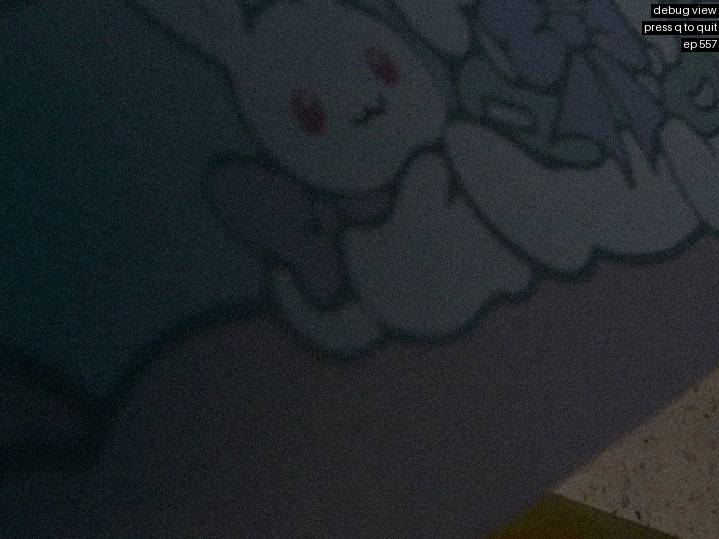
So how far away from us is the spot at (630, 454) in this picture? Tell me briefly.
0.164 m from the camera.
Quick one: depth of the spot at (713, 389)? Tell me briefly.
Roughly 0.195 m from the viewpoint.
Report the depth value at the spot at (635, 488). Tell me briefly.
Close to 0.162 m.
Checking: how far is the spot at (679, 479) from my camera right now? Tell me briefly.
Roughly 0.174 m from the viewpoint.
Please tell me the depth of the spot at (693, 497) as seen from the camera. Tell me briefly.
About 0.176 m from the camera.
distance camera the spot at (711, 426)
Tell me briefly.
Close to 0.190 m.
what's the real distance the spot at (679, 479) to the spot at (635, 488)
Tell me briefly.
Approximately 0.020 m.
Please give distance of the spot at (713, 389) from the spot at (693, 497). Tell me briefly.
I'd say 0.036 m.
